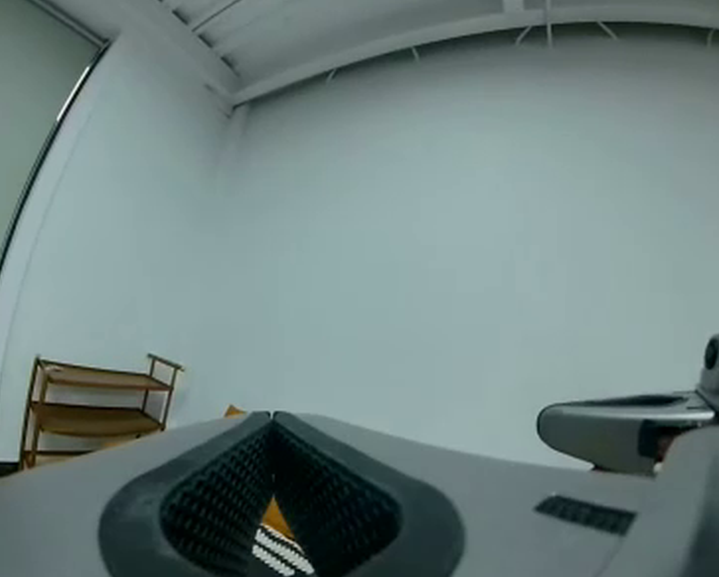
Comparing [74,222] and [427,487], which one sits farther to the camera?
[74,222]

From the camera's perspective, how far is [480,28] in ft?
4.24

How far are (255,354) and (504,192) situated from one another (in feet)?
4.52

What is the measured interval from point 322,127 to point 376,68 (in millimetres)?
549

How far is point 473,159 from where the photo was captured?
133.4cm

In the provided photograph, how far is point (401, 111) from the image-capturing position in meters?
1.53

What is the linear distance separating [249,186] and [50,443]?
192.6cm

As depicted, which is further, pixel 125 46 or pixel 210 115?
pixel 210 115

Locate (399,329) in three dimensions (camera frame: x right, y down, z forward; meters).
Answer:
(0.168, 0.166, 1.269)

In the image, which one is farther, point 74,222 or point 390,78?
point 390,78

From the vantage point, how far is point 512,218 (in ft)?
4.00

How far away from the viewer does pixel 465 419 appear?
43.08 inches

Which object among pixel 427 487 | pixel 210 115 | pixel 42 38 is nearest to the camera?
pixel 427 487

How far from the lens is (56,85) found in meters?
0.86

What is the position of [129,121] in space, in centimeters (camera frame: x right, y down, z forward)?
(-129.0, -99.4, 122.9)

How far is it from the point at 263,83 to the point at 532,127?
68.10 inches

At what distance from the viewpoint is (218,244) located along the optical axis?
5.718 ft

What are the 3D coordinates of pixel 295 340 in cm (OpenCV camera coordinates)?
(-29.7, 25.4, 140.0)

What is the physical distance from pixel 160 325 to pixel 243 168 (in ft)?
3.96

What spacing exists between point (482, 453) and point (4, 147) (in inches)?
99.29

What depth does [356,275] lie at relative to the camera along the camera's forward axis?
139.0 centimetres

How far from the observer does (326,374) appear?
1310mm

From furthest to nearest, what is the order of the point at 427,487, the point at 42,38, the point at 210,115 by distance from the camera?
1. the point at 210,115
2. the point at 42,38
3. the point at 427,487
